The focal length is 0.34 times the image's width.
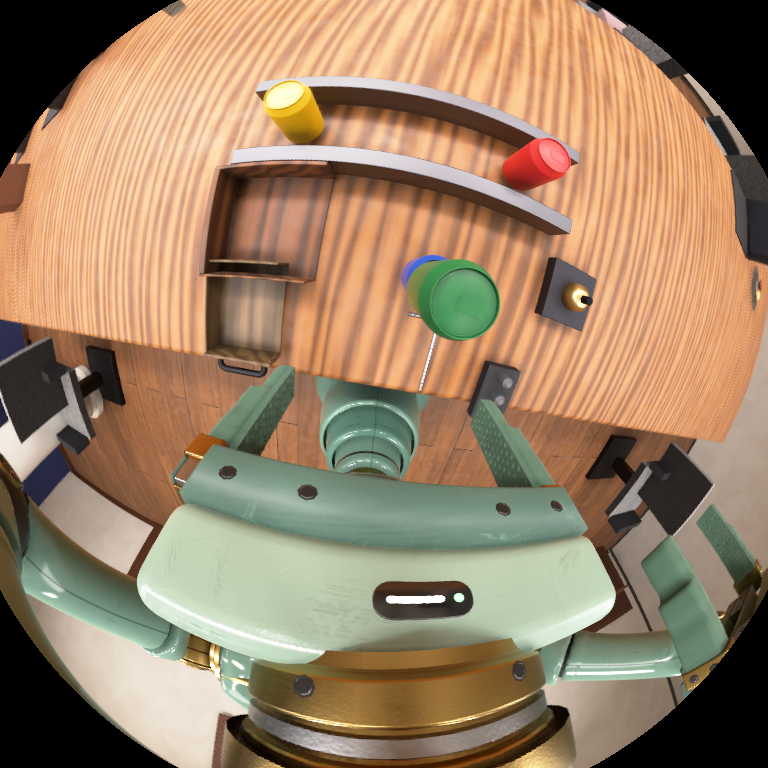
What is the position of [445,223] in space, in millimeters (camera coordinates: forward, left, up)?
(354, -97, 253)

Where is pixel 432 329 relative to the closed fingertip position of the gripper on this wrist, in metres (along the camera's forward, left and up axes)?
(0.046, -0.035, 0.050)

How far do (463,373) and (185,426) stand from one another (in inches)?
70.79

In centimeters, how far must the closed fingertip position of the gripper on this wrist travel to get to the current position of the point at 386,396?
61.5

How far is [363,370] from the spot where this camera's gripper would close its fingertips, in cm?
31.1

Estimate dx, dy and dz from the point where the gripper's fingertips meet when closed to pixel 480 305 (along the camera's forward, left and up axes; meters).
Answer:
(0.026, -0.069, 0.066)

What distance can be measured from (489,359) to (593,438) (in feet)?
5.957

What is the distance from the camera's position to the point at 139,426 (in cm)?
142.9

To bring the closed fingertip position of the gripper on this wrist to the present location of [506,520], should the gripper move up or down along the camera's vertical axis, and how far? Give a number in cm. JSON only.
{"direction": "down", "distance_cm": 2.7}

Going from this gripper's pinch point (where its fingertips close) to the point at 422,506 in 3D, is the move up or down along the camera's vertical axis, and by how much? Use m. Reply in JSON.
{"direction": "down", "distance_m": 0.021}

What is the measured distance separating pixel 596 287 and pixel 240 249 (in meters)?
0.675

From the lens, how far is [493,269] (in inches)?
15.13

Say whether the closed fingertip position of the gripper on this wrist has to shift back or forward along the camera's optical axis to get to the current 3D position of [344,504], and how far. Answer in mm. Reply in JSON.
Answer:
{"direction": "back", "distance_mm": 98}

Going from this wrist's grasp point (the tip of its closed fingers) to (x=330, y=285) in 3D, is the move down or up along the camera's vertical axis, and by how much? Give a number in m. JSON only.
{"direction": "up", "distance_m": 0.166}

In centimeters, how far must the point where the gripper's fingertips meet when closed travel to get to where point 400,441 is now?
56.0

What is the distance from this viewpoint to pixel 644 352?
443mm

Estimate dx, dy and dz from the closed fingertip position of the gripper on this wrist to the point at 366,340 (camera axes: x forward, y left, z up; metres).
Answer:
(0.284, 0.032, 0.081)

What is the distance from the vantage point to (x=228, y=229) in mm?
334

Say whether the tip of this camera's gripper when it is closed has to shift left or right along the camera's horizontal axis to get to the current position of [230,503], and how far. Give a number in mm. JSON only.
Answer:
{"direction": "left", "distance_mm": 36}

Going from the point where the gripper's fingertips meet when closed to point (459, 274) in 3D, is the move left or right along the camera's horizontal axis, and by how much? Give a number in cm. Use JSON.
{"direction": "right", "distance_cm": 5.1}
